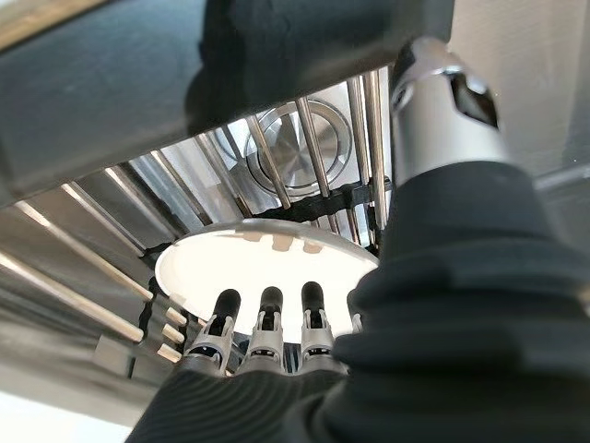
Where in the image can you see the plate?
[268, 259]

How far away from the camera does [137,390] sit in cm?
25.4

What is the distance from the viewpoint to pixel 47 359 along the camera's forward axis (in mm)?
193

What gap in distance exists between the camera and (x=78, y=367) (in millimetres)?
211

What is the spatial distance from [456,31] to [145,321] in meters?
0.44

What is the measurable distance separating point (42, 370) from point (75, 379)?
2.6cm

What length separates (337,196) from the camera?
0.23 m

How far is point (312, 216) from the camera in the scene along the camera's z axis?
235 mm

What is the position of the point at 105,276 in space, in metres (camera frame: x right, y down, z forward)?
(-0.135, 0.038, 0.209)

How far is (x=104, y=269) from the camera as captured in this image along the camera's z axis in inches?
8.19

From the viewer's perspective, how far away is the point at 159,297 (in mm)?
250

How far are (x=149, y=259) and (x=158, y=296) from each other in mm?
33

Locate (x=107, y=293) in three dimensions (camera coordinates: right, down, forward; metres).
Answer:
(-0.135, 0.052, 0.211)

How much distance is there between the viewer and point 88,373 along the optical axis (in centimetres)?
21.8

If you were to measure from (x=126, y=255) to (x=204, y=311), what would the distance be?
3.92 inches
